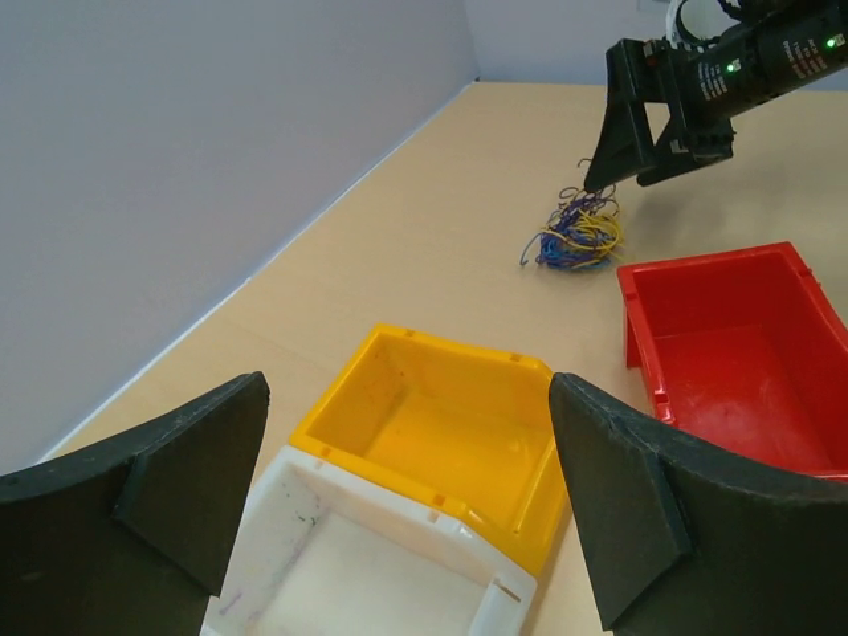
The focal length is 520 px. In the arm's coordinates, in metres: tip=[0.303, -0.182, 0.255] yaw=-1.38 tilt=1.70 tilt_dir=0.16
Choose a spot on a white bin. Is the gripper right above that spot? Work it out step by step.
White bin: at (339, 557)
Where the gripper would land: (522, 616)
Gap right in the picture ≈ -0.129 m
Gap up in the picture ≈ 0.059 m
Picture right, in the arm's axes = (cos(yaw), sin(yaw)) = (cos(-1.38), sin(-1.38)) = (0.190, -0.982)
Picture up, in the arm's axes = (-sin(yaw), cos(yaw)) = (0.982, 0.190)
Move = gap right * picture right + gap up * picture up = -0.129 * (0.190, -0.982) + 0.059 * (0.982, 0.190) = (0.033, 0.138) m
New position = tip + move = (0.303, -0.182) + (0.033, 0.138) = (0.336, -0.044) m
Distance to move = sqrt(0.033^2 + 0.138^2) = 0.142 m
Lined up (within 0.02 m)? 0.142 >= 0.02, so no
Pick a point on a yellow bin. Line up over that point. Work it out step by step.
Yellow bin: at (440, 420)
Where the gripper would land: (522, 616)
Gap right in the picture ≈ -0.051 m
Gap up in the picture ≈ 0.162 m
Picture right, in the arm's axes = (cos(yaw), sin(yaw)) = (cos(-1.38), sin(-1.38)) = (0.190, -0.982)
Picture up, in the arm's axes = (-sin(yaw), cos(yaw)) = (0.982, 0.190)
Move = gap right * picture right + gap up * picture up = -0.051 * (0.190, -0.982) + 0.162 * (0.982, 0.190) = (0.149, 0.081) m
New position = tip + move = (0.303, -0.182) + (0.149, 0.081) = (0.452, -0.101) m
Distance to move = sqrt(0.149^2 + 0.081^2) = 0.170 m
Lined up to begin with (within 0.02 m)? 0.170 >= 0.02, so no
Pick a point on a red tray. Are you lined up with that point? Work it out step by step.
Red tray: at (737, 338)
Where the gripper would land: (522, 616)
Gap right in the picture ≈ 0.192 m
Gap up in the picture ≈ 0.191 m
Picture right, in the arm's axes = (cos(yaw), sin(yaw)) = (cos(-1.38), sin(-1.38)) = (0.190, -0.982)
Picture up, in the arm's axes = (-sin(yaw), cos(yaw)) = (0.982, 0.190)
Move = gap right * picture right + gap up * picture up = 0.192 * (0.190, -0.982) + 0.191 * (0.982, 0.190) = (0.224, -0.152) m
New position = tip + move = (0.303, -0.182) + (0.224, -0.152) = (0.527, -0.334) m
Distance to move = sqrt(0.224^2 + (-0.152)^2) = 0.271 m
Lined up (within 0.02 m)? 0.271 >= 0.02, so no
